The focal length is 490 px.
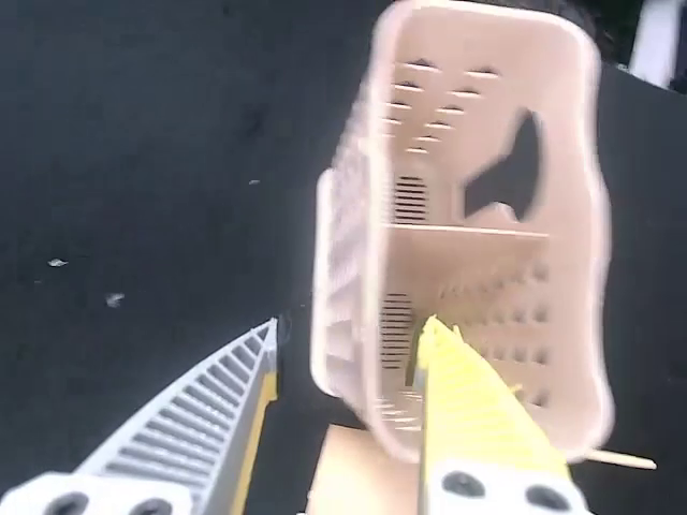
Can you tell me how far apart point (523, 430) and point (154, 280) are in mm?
240

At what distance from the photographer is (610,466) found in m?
0.311

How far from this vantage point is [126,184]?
0.290 metres

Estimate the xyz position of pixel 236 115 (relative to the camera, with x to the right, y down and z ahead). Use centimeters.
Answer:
(-5.9, -8.5, 30.7)

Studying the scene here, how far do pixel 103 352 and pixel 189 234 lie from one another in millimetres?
81

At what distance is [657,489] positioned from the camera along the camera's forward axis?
314 mm

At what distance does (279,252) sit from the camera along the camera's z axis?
0.979ft

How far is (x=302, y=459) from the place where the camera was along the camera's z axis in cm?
28.2

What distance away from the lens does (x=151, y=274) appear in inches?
11.22

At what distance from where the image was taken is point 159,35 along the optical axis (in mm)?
308

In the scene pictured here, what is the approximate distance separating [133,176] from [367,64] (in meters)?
0.168

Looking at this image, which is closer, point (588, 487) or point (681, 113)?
point (588, 487)

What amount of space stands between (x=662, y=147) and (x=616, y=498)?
24.3cm

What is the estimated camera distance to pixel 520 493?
0.073m

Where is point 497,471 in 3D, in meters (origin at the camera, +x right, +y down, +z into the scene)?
(0.026, 0.034, 0.076)

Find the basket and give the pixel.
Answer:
(483, 236)
